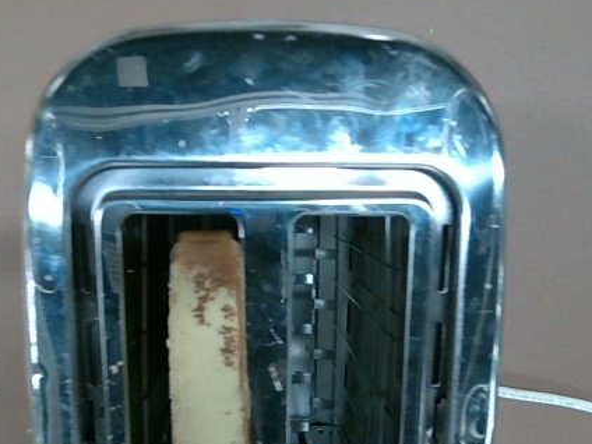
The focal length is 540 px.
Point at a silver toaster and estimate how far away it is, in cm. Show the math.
Position in the image: (337, 145)
Opposite edges: (28, 306), (500, 313)
Size in the image = sqrt((500 - 28)^2 + (313 - 306)^2) = 472 px
True size: about 14.8 cm
Distance = focal length * true size / size in the image = 540 * 14.8 / 472 = 16.9 cm
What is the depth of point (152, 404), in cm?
18.8
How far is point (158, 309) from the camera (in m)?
0.18
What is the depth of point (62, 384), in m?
0.17
